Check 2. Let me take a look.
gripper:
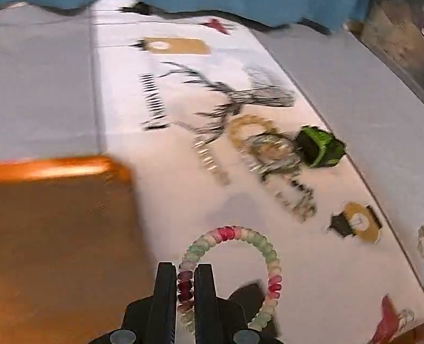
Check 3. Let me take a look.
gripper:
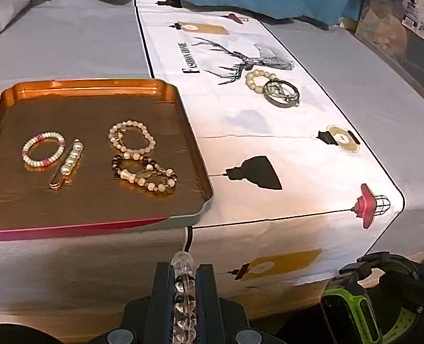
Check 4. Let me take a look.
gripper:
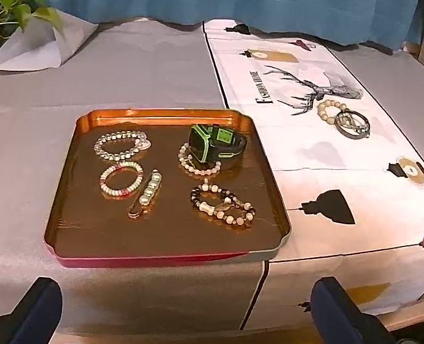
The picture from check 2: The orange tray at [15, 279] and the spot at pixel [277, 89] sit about 447 mm from each other.
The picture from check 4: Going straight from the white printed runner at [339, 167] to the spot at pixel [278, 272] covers 193 mm.
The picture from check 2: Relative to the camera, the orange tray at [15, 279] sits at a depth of 232 mm.
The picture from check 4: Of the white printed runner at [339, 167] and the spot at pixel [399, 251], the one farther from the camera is the white printed runner at [339, 167].
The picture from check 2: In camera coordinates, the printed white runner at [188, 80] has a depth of 474 mm.
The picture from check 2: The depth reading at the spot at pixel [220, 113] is 435 mm.
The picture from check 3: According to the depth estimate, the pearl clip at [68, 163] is 337 mm from the camera.
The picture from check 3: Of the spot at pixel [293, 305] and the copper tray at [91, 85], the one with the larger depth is the spot at pixel [293, 305].
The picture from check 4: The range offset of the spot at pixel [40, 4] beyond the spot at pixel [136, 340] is 120 mm.
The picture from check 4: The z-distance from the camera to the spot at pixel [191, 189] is 385 mm.
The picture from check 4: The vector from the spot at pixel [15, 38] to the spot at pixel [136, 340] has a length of 625 mm.
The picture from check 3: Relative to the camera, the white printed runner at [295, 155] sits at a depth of 438 mm.
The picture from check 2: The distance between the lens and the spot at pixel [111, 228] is 289 mm.
